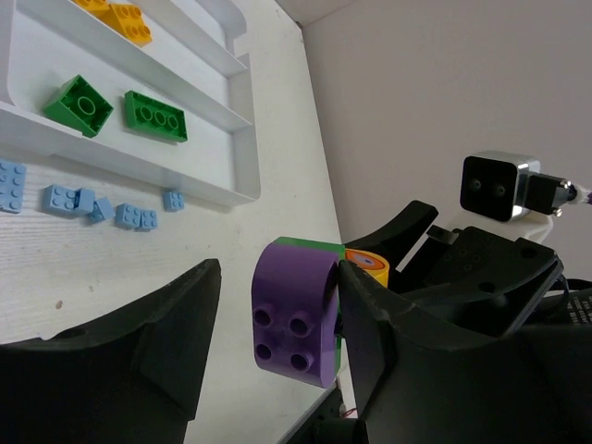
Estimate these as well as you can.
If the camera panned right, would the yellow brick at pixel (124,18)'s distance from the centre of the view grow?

yes

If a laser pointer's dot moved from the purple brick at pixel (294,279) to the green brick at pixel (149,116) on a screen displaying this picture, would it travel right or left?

left

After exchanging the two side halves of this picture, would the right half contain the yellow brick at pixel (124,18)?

yes

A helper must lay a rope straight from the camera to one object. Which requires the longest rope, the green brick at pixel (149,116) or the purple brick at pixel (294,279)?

the green brick

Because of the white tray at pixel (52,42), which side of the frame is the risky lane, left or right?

left

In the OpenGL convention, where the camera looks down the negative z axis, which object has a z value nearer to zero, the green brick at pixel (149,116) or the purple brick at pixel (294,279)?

the purple brick

